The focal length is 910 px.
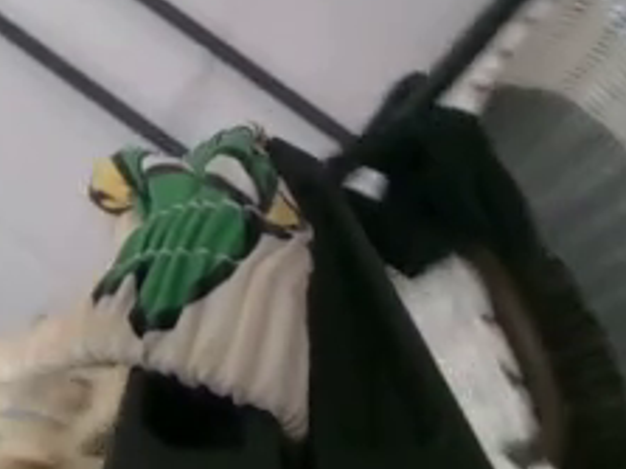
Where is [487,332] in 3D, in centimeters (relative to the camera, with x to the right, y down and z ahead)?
(9.8, 5.6, 55.0)

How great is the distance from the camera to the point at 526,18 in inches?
25.94

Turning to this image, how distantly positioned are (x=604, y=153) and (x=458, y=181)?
38.3 centimetres

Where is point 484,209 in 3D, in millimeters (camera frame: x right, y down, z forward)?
(92, -14, 522)

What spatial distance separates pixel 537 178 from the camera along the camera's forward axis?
91.5 cm

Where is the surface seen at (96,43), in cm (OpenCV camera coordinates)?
(-25.5, -22.4, 103.7)

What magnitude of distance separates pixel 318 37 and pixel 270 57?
0.072m

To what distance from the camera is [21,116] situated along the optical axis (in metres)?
0.980

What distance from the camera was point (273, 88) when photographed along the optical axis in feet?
3.582

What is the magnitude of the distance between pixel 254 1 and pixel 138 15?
14.9 centimetres

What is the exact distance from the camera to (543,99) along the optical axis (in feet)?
2.750

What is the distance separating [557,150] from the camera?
0.878 metres

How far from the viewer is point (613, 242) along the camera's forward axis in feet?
2.937

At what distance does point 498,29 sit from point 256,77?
1.453 feet

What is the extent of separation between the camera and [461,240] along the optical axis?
0.527m

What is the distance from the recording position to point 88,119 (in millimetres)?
1004
